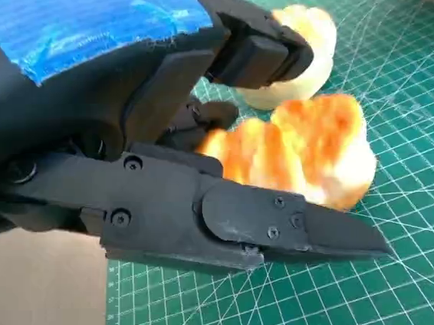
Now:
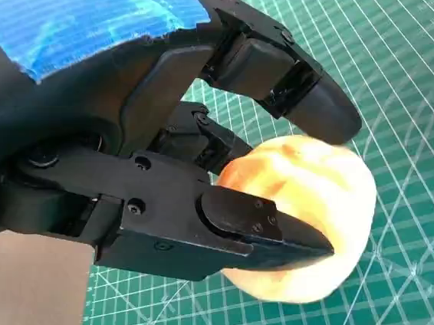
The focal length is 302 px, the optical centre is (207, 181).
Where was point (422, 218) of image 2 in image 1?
[364, 72]
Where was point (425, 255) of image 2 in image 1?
[368, 87]
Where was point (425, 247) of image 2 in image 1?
[367, 84]
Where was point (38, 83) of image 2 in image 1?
on the gripper
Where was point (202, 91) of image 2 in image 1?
hidden
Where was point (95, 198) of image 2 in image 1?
on the gripper
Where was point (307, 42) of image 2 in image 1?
[280, 7]
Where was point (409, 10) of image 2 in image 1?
out of view
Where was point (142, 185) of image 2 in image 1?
on the gripper
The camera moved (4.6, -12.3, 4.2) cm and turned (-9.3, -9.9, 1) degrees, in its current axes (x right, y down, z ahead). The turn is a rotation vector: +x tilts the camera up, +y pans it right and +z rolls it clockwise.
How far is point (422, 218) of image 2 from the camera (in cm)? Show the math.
In image 1: (364, 72)
Lens distortion: small
With the camera's turn undone = (364, 72) rotated by (9.3, 9.9, -1) degrees = (453, -9)
Shift in y = -9 - 218 = -227 px
Pixels from centre = -9 - 181 = -190 px
Depth = (focal length · move down - pixels from centre · move ahead) / shift = (302 · (-12.3) - (-190) · 4.2) / (-227) = (-3714.6 - (-798)) / (-227) = -2916.6 / (-227) = 12.8 cm
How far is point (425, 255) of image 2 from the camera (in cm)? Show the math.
In image 1: (368, 87)
Lens distortion: small
With the camera's turn undone = (368, 87) rotated by (9.3, 9.9, -1) degrees = (456, 10)
Shift in y = 10 - 255 = -245 px
Pixels from centre = 10 - 181 = -171 px
Depth = (focal length · move down - pixels from centre · move ahead) / shift = (302 · (-12.3) - (-171) · 4.2) / (-245) = (-3714.6 - (-718.2)) / (-245) = -2996.4 / (-245) = 12.2 cm
